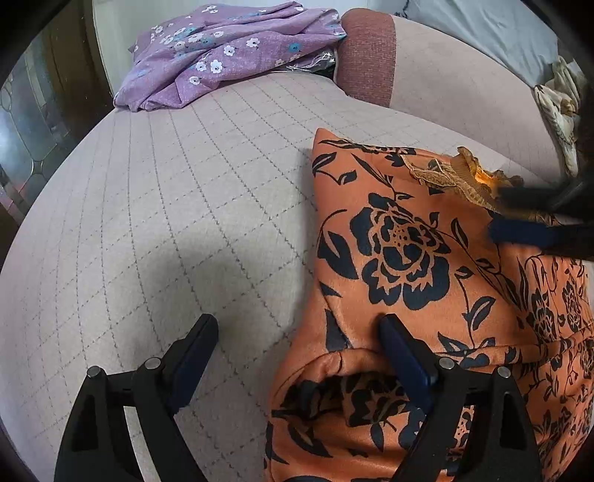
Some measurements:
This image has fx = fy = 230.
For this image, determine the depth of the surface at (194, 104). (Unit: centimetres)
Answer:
26.8 centimetres
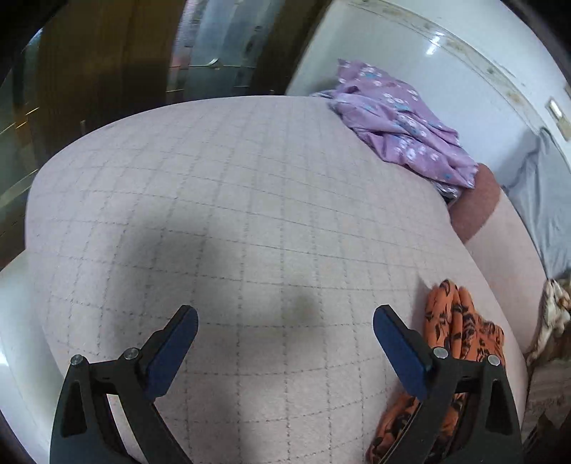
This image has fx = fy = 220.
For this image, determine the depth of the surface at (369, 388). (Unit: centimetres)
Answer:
14.9 centimetres
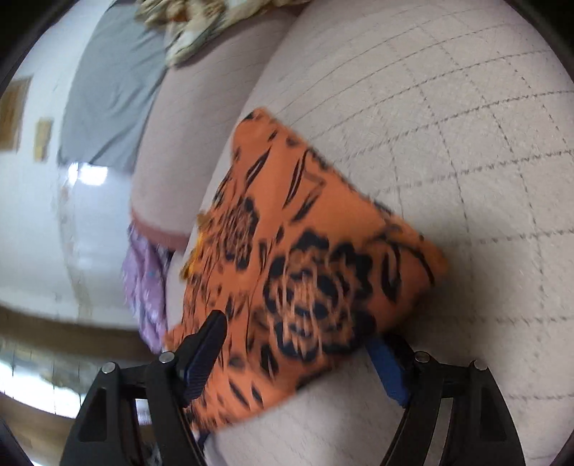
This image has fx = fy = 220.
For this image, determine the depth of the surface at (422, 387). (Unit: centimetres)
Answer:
5.3 centimetres
